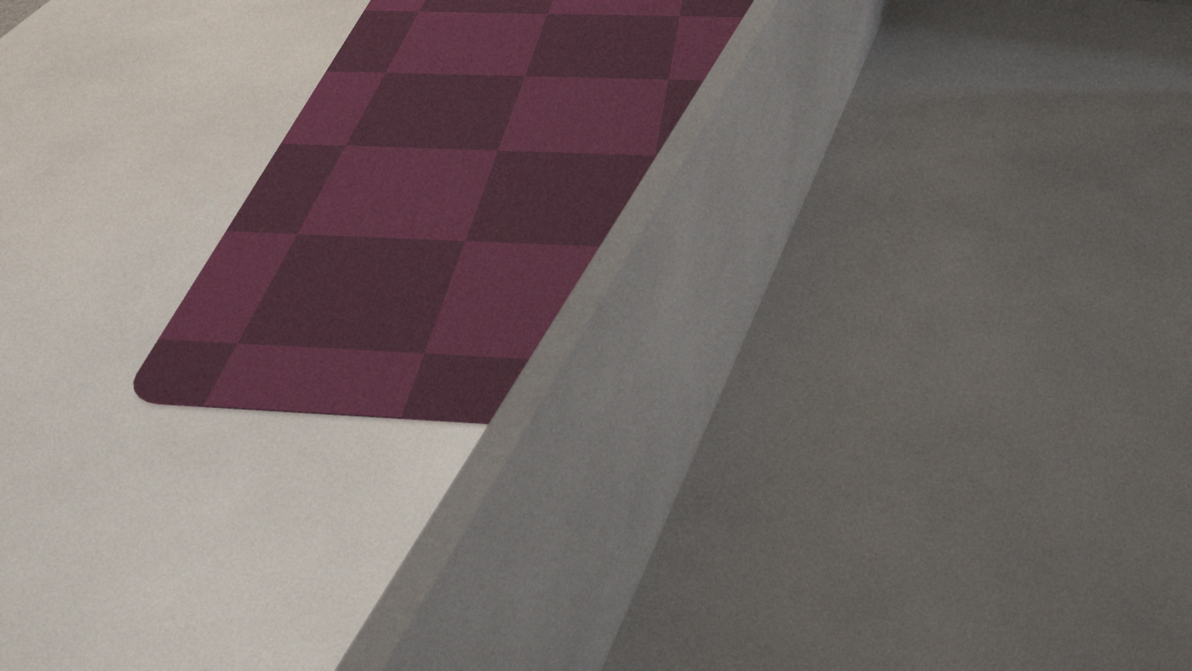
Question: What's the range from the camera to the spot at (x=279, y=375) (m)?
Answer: Around 0.272m.

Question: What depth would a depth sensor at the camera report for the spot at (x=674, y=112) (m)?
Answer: Roughly 0.355m.

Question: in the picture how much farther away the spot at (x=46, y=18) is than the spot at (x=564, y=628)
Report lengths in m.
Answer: By about 0.243m.

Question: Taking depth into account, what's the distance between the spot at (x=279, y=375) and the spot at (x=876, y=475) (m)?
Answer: roughly 0.129m

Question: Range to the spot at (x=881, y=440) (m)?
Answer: The spot at (x=881, y=440) sits about 0.246m away.

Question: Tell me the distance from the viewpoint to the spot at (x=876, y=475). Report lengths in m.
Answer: The depth is 0.238m.

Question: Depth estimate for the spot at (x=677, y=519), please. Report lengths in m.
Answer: The depth is 0.232m.

